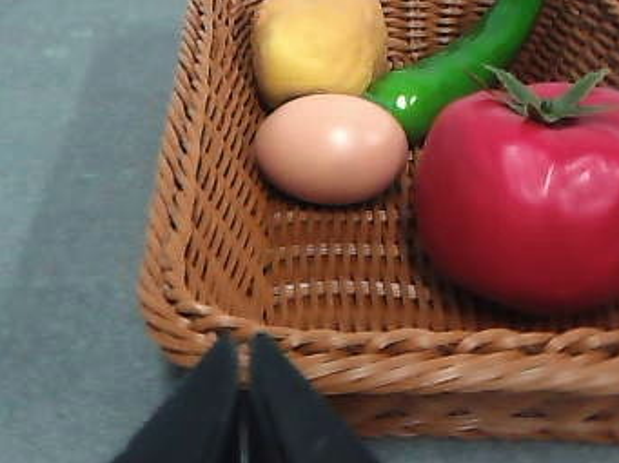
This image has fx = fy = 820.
Q1. To get to the brown wicker basket at (215, 271), must the green pepper move right or left in the picture?
(A) right
(B) left
A1. (B) left

Q2. Camera stays still; the glossy red tomato at (543, 193) moves. Right or left to be horizontally centred?
(A) left
(B) right
A2. (A) left

Q3. which direction does the green pepper need to be dragged to reach the pale egg, right or left?
(A) left
(B) right
A3. (A) left

